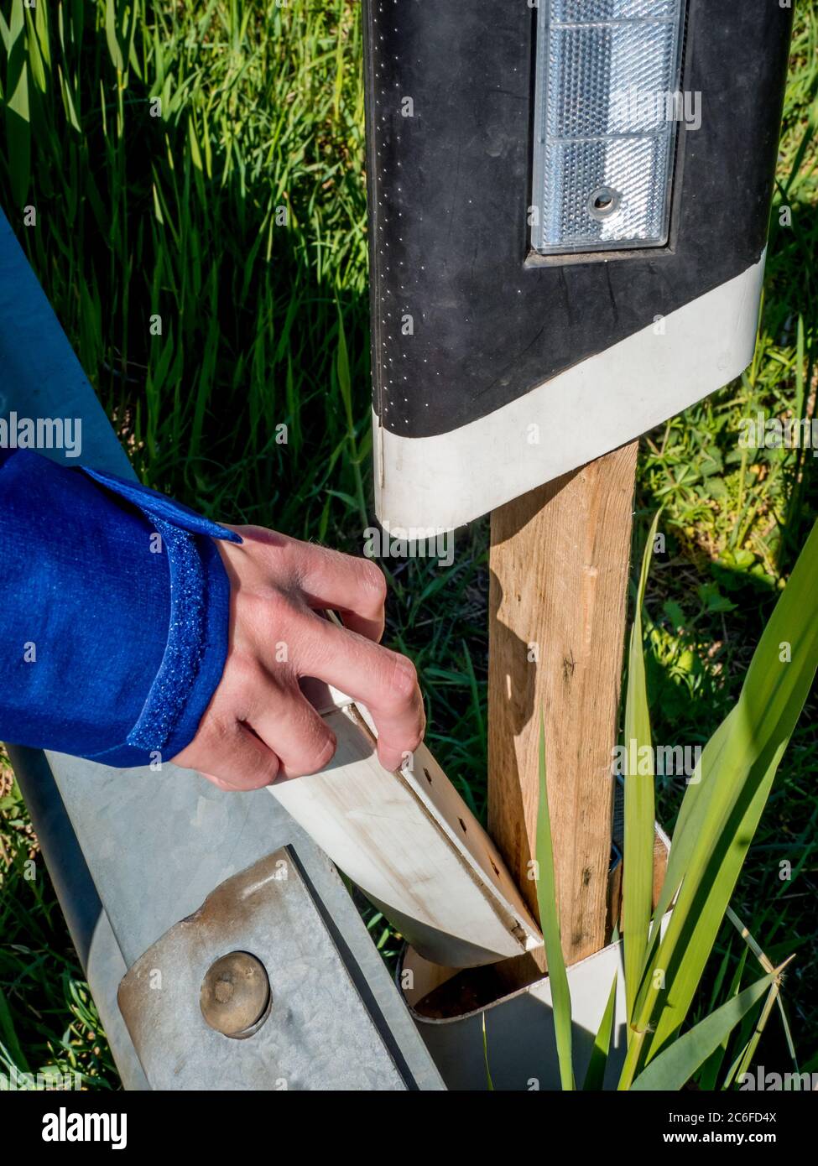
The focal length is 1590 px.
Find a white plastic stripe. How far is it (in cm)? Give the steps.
Pixel: (570, 415)
Opposite edges: (377, 513), (755, 317)
Size in the image = sqrt((755 - 377)^2 + (513 - 317)^2) = 426 px
True size: about 13.1 cm
Distance = focal length * true size / size in the image = 1590 * 13.1 / 426 = 48.9 cm
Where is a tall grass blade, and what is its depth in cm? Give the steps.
Pixel: (731, 801)
Opposite edges: (633, 1067), (815, 531)
Size in the image = sqrt((815 - 633)^2 + (1067 - 531)^2) = 566 px
True size: about 17.6 cm
Distance = focal length * true size / size in the image = 1590 * 17.6 / 566 = 49.4 cm
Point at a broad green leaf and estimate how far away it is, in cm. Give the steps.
Pixel: (636, 803)
Opposite edges: (632, 1031), (654, 517)
Size in the image = sqrt((654 - 632)^2 + (1031 - 517)^2) = 514 px
True size: about 16.6 cm
Distance = focal length * true size / size in the image = 1590 * 16.6 / 514 = 51.4 cm
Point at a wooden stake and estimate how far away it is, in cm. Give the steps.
Pixel: (559, 680)
Opposite edges: (566, 960), (570, 474)
Size in the image = sqrt((570 - 566)^2 + (960 - 474)^2) = 486 px
True size: about 17.5 cm
Distance = focal length * true size / size in the image = 1590 * 17.5 / 486 = 57.3 cm
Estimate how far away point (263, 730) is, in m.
0.498
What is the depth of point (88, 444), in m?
0.616
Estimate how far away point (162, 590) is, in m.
0.482
